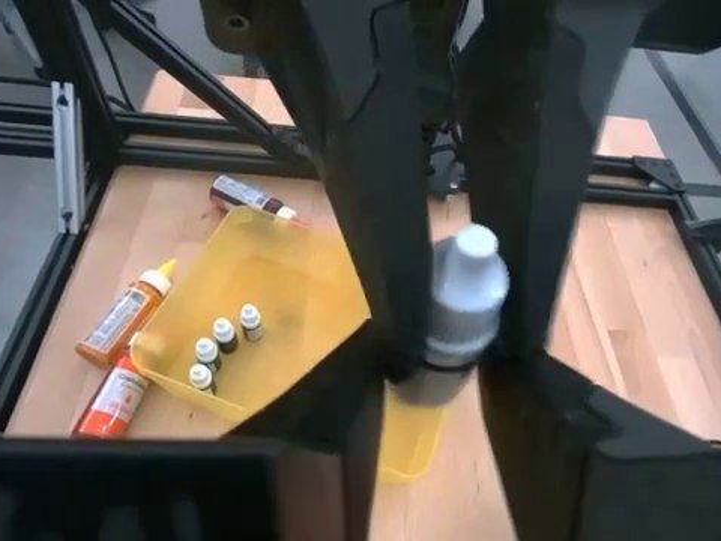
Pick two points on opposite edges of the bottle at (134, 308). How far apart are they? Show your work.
True size ≈ 11.6 cm
Endpoints: (88, 361), (175, 264)
Size in pixels = √((175 − 88)² + (361 − 264)²) = 130 px
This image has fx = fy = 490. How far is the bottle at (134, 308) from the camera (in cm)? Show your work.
Distance from the camera = focal length × true size ÷ size in pixels = 490 × 11.6 ÷ 130 = 43.7 cm
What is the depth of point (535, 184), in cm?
8.1
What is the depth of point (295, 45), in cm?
7.8
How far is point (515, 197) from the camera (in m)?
0.085
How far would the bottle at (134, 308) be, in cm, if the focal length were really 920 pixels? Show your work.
Distance from the camera = focal length × true size ÷ size in pixels = 920 × 11.6 ÷ 130 = 82.1 cm
